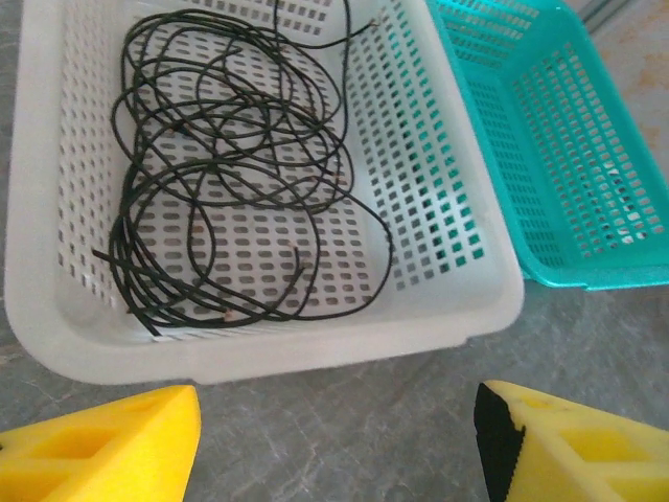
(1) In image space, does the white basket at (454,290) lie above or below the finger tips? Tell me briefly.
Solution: The white basket at (454,290) appears above the finger tips in the shot.
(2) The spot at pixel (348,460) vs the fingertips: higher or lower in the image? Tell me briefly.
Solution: In the image, the spot at pixel (348,460) appears lower than the fingertips.
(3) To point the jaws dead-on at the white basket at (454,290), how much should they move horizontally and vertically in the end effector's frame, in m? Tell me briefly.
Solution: You'd move 0.081 metres right and 0.074 metres down.
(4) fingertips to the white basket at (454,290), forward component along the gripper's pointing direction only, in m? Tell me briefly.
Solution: Roughly 0.174 metres.
